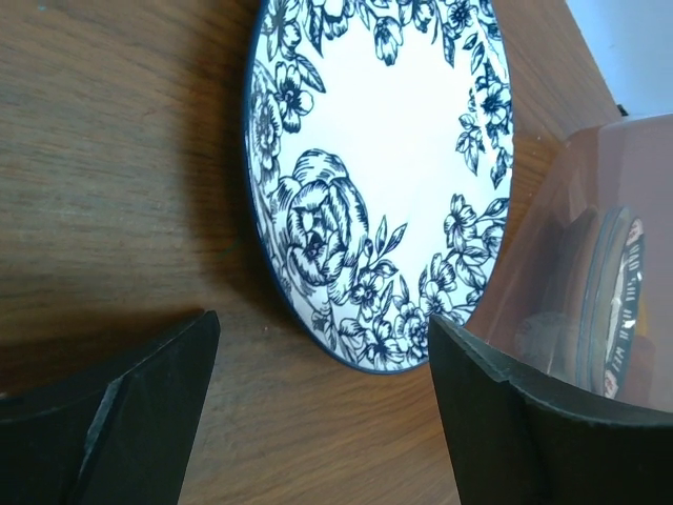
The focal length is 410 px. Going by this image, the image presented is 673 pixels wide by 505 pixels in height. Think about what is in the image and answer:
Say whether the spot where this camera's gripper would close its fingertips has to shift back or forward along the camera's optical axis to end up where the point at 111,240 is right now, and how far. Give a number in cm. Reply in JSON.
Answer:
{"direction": "back", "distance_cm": 2.4}

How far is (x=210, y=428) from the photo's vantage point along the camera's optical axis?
156 millimetres

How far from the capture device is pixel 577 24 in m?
0.434

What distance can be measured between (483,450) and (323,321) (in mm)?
88

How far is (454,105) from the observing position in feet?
0.806

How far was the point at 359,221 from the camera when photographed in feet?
0.631

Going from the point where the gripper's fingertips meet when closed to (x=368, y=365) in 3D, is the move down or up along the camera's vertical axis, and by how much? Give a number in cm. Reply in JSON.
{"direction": "down", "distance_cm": 2.5}

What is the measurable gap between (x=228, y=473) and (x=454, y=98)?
0.229 meters

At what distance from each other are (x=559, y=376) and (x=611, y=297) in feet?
0.286

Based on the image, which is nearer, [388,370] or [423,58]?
[388,370]

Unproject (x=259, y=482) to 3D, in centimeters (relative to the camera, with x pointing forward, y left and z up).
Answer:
(17.7, 3.7, -9.9)

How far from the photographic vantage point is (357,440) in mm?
226

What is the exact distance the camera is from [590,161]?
425 millimetres

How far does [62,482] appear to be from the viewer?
6.6 centimetres

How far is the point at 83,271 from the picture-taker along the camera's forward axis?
0.119 metres

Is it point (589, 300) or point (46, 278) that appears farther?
point (589, 300)

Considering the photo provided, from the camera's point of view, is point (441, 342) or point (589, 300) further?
point (589, 300)

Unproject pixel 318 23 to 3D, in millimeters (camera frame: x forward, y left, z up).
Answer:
(160, 10, 91)

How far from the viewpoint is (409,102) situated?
0.700 ft

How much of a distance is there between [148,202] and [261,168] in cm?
3.8

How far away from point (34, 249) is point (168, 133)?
5.2 centimetres

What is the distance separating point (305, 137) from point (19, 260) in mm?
102

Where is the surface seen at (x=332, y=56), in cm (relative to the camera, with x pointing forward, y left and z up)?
(16.9, 0.4, 8.3)

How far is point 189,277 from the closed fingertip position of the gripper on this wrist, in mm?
49

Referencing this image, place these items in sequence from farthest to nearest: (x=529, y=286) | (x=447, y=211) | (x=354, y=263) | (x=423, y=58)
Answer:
(x=529, y=286)
(x=447, y=211)
(x=423, y=58)
(x=354, y=263)

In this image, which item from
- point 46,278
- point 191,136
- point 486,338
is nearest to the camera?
point 46,278

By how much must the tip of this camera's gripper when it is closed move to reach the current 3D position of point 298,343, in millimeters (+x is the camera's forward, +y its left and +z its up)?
(37, 12, -15)
